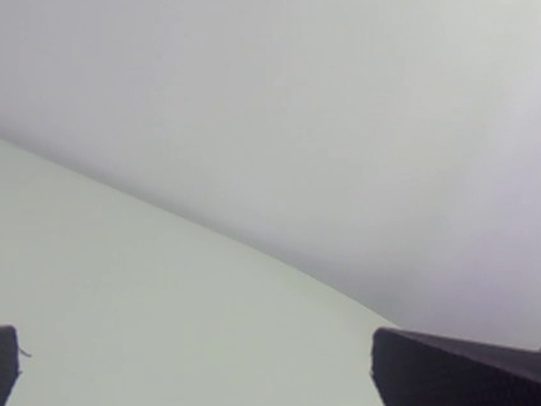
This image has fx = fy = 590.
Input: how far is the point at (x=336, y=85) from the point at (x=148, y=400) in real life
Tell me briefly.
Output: Just about 20.8 inches.
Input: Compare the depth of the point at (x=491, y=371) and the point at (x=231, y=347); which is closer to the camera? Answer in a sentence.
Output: The point at (x=491, y=371) sits closer.
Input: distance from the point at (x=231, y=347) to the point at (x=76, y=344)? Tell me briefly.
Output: Roughly 6.3 inches in a straight line.
